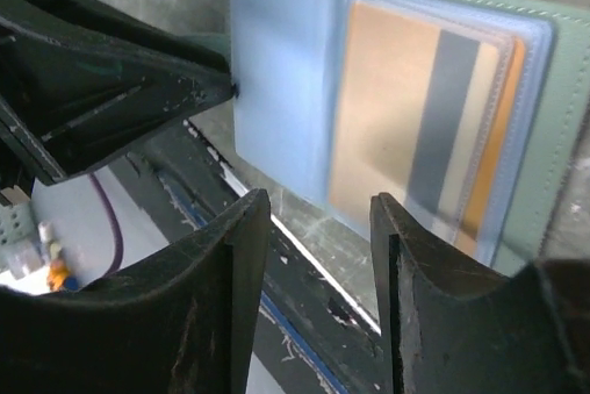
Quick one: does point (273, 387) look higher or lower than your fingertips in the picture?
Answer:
lower
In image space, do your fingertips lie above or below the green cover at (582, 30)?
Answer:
below
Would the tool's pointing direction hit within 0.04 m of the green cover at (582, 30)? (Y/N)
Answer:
N
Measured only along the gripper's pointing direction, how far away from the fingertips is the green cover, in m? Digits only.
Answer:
0.015
